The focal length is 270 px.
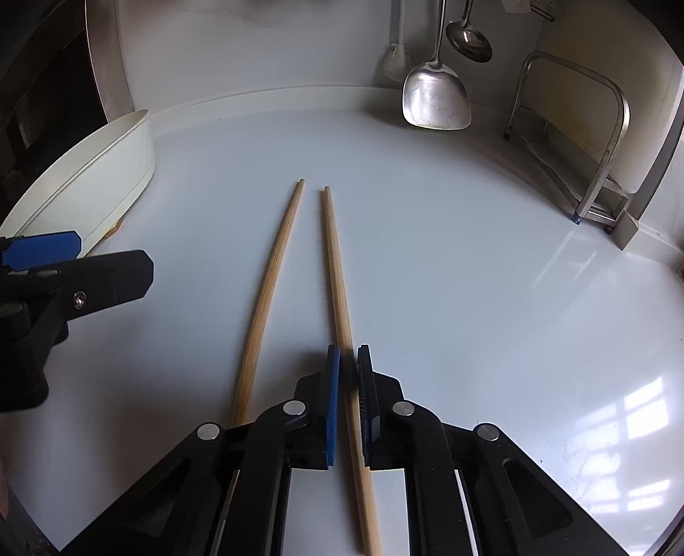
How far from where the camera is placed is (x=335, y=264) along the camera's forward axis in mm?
163

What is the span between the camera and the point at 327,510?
0.272 feet

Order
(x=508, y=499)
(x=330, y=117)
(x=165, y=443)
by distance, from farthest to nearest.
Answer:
1. (x=330, y=117)
2. (x=165, y=443)
3. (x=508, y=499)

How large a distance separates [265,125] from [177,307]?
0.958 ft

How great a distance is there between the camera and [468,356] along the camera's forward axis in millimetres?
128

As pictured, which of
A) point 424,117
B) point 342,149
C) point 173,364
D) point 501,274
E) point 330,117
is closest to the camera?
point 173,364

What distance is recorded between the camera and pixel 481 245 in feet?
0.59

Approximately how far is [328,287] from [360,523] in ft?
0.41

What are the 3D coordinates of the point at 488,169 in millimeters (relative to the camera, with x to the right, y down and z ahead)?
(164, -124, 258)

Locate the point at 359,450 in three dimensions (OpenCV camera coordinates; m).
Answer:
(0.007, 0.073, 0.100)

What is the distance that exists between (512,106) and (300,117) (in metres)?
0.32

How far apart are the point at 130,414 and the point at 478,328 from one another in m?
0.20

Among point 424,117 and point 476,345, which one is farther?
point 424,117

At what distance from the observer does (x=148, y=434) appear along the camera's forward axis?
3.81 inches

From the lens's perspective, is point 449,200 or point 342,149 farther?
point 342,149

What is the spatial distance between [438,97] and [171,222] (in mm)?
330

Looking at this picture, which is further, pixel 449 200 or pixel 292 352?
pixel 449 200

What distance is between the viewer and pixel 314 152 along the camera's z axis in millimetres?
263

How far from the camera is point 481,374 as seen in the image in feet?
0.40

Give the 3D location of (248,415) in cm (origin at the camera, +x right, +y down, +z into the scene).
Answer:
(-4.3, 6.3, 10.8)

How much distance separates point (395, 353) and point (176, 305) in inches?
5.22

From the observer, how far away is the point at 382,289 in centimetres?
15.5

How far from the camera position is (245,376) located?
4.69 inches
